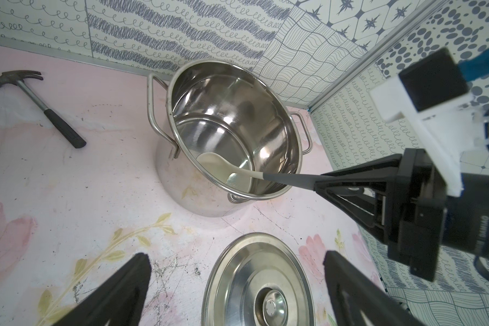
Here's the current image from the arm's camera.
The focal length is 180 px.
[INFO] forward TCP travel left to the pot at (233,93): 15.1 inches
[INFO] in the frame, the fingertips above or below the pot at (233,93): below
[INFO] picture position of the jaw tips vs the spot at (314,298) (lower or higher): higher
